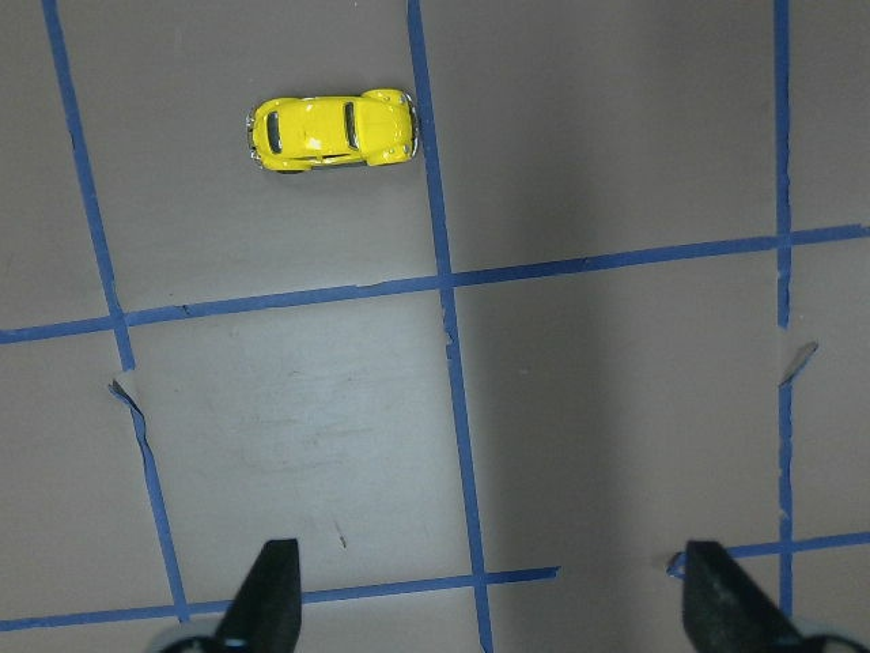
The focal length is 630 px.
**Aligning with the yellow beetle car at <331, 131>. Lateral correction? Vertical correction? No need to be exact.**
Left: 8 cm, up: 16 cm.

**How far ahead, along the approach direction, is the yellow beetle car at <331, 131> from the gripper fingers? No need to be exact.**
26 cm.

